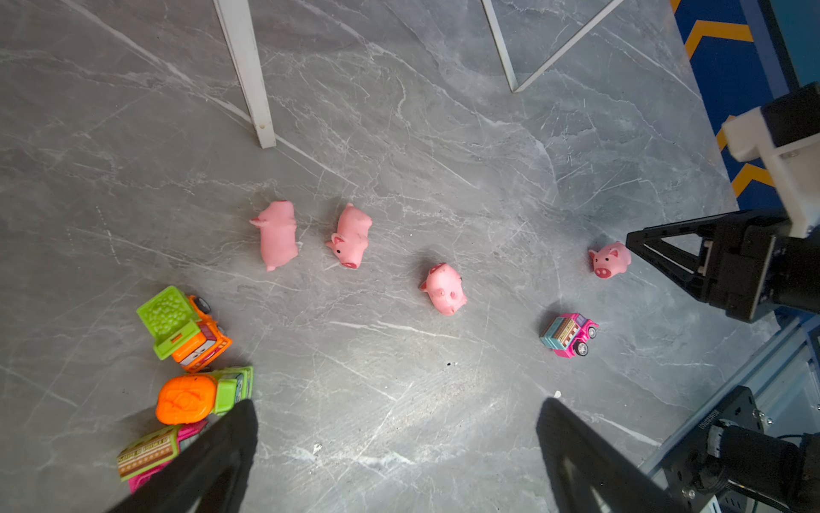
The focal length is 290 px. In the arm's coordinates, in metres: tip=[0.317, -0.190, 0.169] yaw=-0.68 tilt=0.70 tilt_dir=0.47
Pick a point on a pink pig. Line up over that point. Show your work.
Pink pig: pixel (274, 221)
Where the gripper would land: (336, 347)
Error right in the picture ≈ -0.050 m
Error up in the picture ≈ 0.088 m
Picture right, in the arm's axes = (cos(yaw), sin(yaw)) = (cos(-0.68), sin(-0.68)) = (0.778, -0.629)
Picture up, in the arm's axes = (-sin(yaw), cos(yaw)) = (0.629, 0.778)
Move = error right × picture right + error up × picture up = -0.050 × (0.778, -0.629) + 0.088 × (0.629, 0.778) = (0.016, 0.100) m
New position = tip + move = (0.317, -0.190) + (0.016, 0.100) = (0.333, -0.090) m
Distance to move = √(0.016² + 0.100²) = 0.101 m
Lined up to begin with (within 0.02 m)? 0.101 ≥ 0.02, so no
